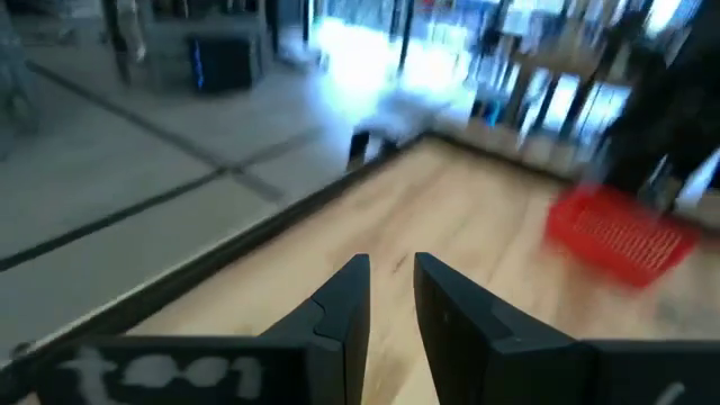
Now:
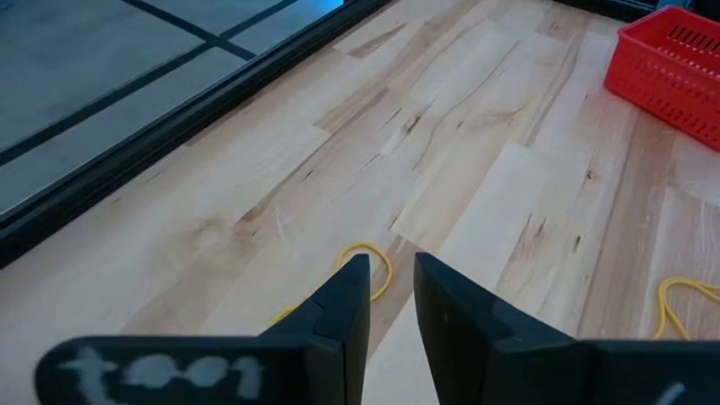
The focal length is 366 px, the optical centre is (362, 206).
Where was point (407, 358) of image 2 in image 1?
out of view
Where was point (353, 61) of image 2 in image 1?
[355, 212]
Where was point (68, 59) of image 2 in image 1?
[91, 179]
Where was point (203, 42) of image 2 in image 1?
[216, 169]
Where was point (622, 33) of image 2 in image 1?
[550, 205]
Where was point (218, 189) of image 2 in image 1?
[250, 307]
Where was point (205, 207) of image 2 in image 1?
[239, 321]
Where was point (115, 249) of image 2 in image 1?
hidden
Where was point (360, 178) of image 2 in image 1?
hidden
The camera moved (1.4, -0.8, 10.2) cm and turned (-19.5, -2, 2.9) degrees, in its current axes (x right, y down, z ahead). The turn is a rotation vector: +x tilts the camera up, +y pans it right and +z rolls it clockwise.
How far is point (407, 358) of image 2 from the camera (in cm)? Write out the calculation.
Match in image 1: out of view, so can't triangulate
Estimated depth ≈ 21.2 cm
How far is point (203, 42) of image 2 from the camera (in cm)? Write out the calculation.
Match in image 1: (216, 169)
Lens distortion: small
With the camera's turn undone = (216, 169) rotated by (19.5, 2, -2.9) degrees = (212, 43)
Disparity in x = 212 − 203 = 9 px, too small to triangulate
Estimated depth ≈ 195.6 cm
